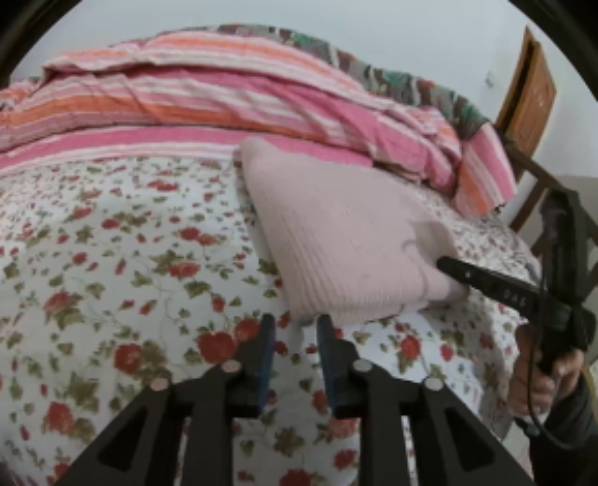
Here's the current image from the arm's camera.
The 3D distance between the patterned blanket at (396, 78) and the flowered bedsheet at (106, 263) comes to 29.9in.
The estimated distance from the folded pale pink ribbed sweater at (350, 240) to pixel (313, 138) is 13.8in.
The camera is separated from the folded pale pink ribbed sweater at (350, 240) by 6.6in.
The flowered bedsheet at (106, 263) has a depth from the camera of 5.1in.
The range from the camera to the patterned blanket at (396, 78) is 20.7in.
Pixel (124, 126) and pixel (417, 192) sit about 25.1in from each other.
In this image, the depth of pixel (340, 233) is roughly 6.7in.
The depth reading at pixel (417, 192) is 19.9in.
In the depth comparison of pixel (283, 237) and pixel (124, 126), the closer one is pixel (283, 237).
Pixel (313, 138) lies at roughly 17.6in from the camera.
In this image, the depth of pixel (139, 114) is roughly 11.8in.
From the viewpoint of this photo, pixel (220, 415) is 2.0in away.
